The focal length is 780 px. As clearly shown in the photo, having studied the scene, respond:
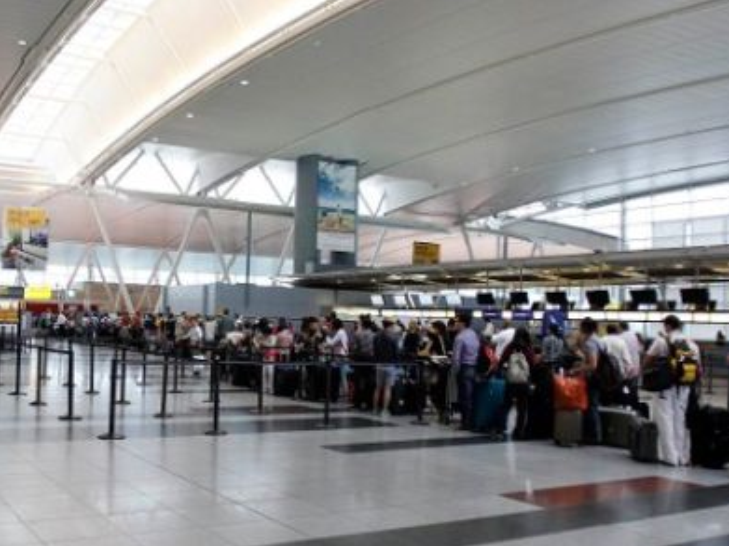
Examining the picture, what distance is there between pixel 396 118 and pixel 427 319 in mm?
7622

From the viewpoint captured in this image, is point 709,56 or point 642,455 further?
point 709,56

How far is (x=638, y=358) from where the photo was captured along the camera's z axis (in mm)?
12014

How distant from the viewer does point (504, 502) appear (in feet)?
23.7

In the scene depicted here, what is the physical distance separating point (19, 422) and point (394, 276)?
17.6 metres

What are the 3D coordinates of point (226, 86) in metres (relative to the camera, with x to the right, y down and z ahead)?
(-4.07, -5.48, 22.85)

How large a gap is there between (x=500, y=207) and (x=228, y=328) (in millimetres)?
23456

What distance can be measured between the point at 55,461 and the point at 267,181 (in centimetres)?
3708

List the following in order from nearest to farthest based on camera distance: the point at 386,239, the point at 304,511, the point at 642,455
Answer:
the point at 304,511 < the point at 642,455 < the point at 386,239

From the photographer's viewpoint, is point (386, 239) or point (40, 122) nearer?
point (40, 122)

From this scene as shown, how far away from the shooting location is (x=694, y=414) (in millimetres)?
10140

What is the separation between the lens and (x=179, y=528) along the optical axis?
5624 mm

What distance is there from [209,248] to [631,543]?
51820 millimetres

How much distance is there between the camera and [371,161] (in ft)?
109

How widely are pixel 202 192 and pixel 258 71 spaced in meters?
18.0

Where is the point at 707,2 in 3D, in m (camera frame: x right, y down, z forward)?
(7.29, -5.83, 18.61)

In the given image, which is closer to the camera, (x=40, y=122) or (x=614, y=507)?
(x=614, y=507)

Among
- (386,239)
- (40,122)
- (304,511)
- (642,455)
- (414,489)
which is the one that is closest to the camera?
(304,511)

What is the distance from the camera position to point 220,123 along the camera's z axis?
27261 mm

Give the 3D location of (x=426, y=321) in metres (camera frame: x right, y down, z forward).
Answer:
(2.20, 1.82, 29.76)

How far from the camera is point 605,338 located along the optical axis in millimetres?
11763

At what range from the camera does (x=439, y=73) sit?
896 inches

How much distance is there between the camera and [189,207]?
44757 mm
